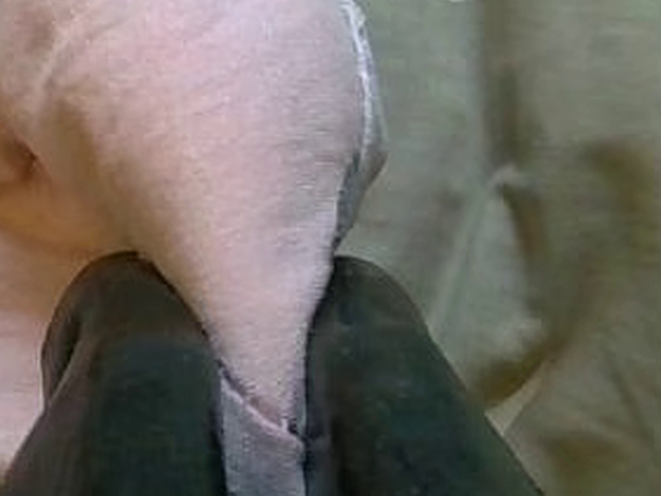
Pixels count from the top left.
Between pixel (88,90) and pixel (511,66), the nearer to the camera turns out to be pixel (88,90).
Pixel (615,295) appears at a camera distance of 8.8 inches.
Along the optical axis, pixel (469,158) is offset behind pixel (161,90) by 5.9 inches.
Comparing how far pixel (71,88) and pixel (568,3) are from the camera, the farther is pixel (568,3).
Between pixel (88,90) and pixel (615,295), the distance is 6.5 inches.
